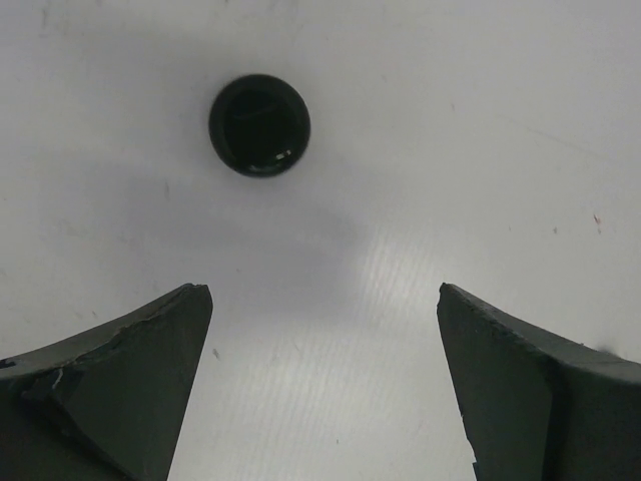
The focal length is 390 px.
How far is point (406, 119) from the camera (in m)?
0.212
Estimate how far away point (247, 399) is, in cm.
22.0
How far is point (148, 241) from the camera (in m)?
0.202
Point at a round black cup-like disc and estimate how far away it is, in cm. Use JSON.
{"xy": [259, 125], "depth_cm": 18.4}
